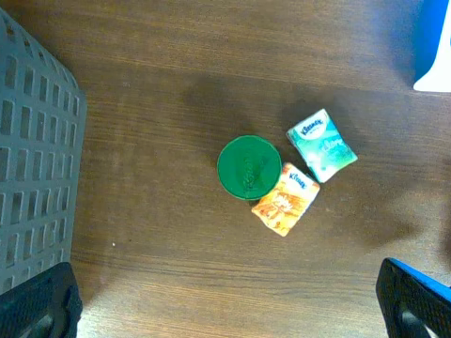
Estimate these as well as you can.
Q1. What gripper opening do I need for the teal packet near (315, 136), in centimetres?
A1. 5.1 centimetres

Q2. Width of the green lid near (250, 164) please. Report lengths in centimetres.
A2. 6.4 centimetres

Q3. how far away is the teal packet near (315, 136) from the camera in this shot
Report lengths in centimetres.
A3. 36.1 centimetres

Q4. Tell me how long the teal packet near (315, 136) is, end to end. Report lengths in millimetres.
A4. 71 millimetres

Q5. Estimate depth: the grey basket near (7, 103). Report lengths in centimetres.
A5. 24.3 centimetres

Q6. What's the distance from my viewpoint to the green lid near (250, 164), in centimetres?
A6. 31.0 centimetres

